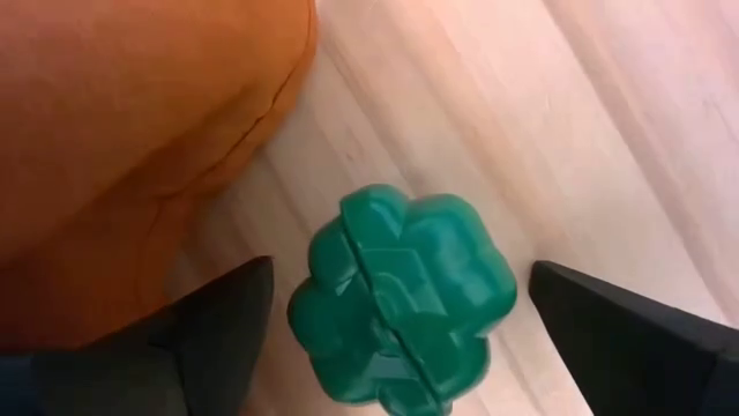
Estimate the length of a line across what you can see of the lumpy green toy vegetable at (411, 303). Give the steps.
Actual span ≈ 3.9 cm
Edges: (308, 266), (489, 332)
Span in the image = sqrt((489 - 308)^2 + (332 - 266)^2) = 193 px
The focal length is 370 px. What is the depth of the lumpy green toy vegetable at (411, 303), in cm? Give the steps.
Depth = focal length * actual span / span in the image = 370 * 3.9 / 193 = 7.5 cm
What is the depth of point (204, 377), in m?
0.068
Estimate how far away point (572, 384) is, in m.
0.102
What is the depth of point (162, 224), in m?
0.103
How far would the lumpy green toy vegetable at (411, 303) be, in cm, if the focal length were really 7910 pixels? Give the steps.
Depth = focal length * actual span / span in the image = 7910 * 3.9 / 193 = 159.8 cm
